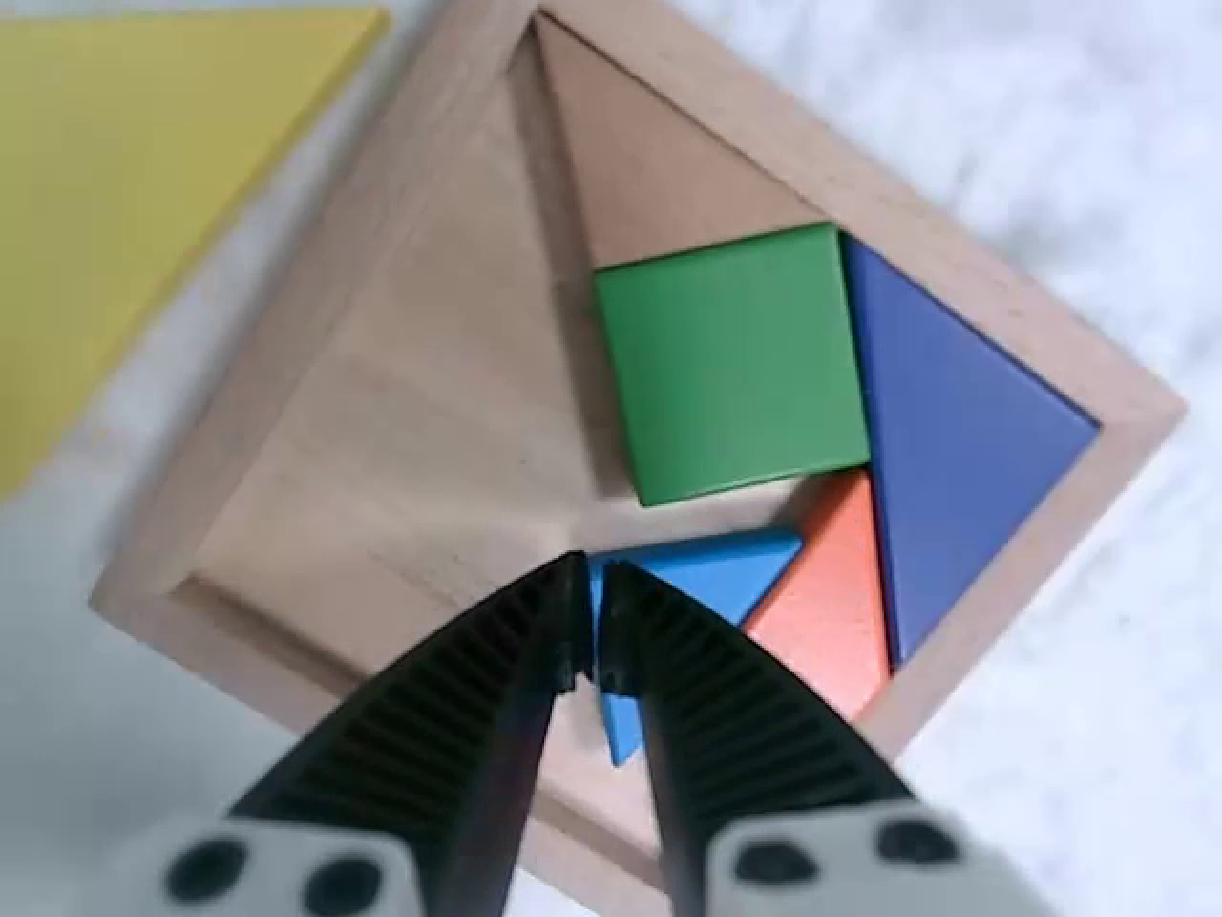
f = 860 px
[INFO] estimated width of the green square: 1.3 in
